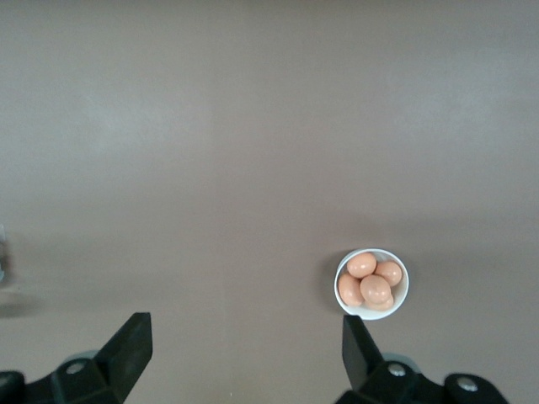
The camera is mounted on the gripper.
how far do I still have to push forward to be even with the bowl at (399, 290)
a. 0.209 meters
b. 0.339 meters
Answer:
b. 0.339 meters
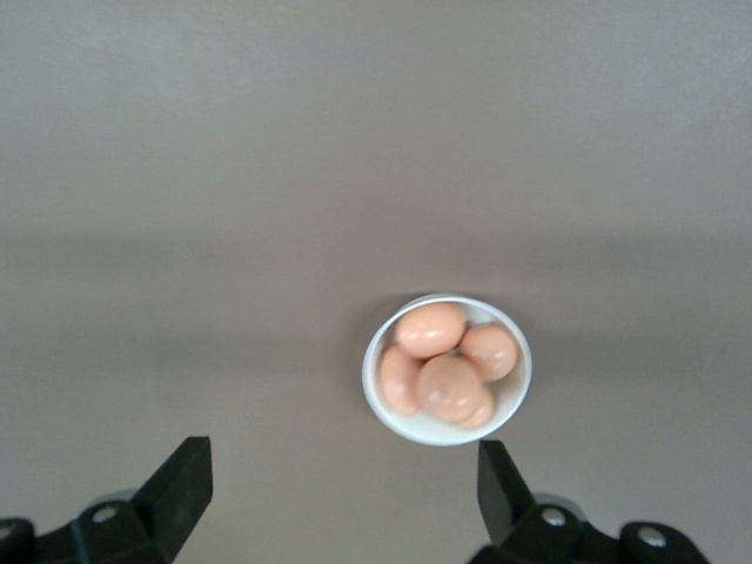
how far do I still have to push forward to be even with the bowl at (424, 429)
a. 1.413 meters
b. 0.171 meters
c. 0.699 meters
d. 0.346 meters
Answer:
b. 0.171 meters
